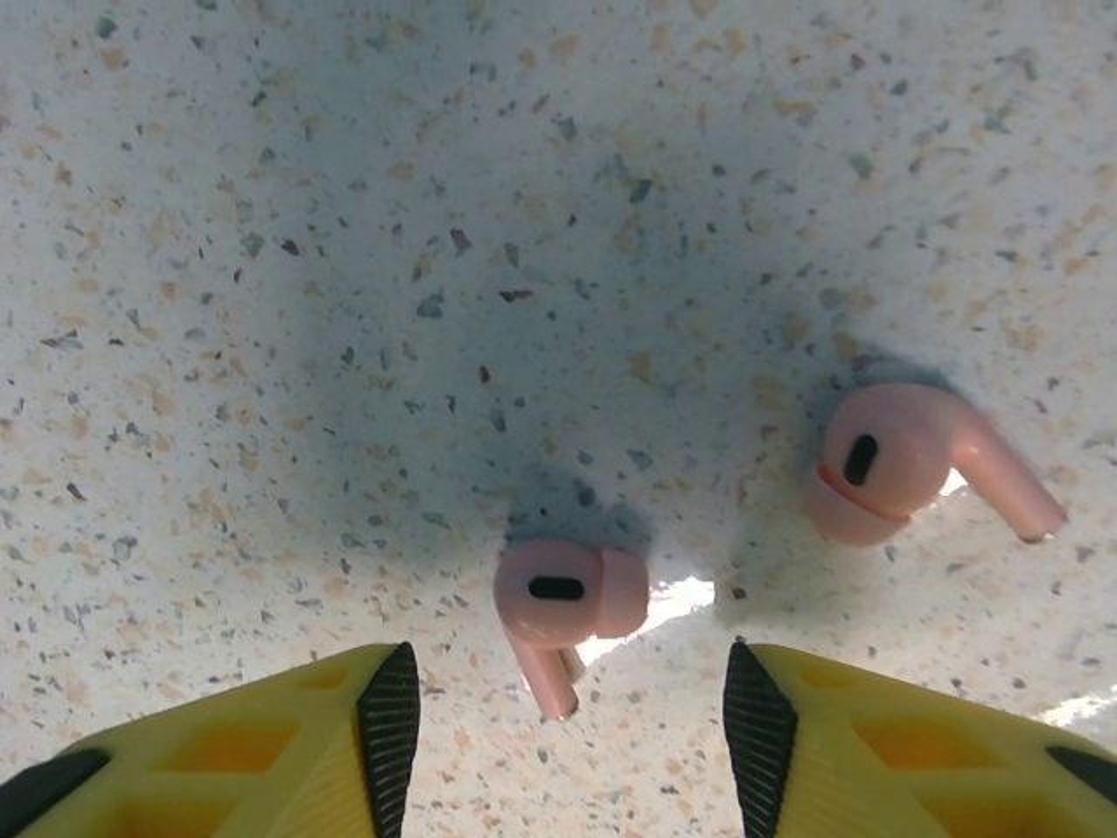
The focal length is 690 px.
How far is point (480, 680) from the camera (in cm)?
11.4
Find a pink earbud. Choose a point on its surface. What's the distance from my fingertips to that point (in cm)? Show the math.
Where the fingertips would meet: at (571, 680), depth ≈ 9.3 cm
Pink earbud: at (561, 592), depth ≈ 9.2 cm
Forward = object depth - fingertip depth = 9.2 - 9.3 = -0.1 cm
Right of the fingertips ≈ -0.1 cm
Down from the fingertips ≈ -1.2 cm
Distance = sqrt(forward^2 + right^2 + down^2) = sqrt((-0.1)^2 + (-0.1)^2 + (-1.2)^2) = 1.2 cm
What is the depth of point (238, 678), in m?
0.121
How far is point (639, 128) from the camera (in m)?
0.083
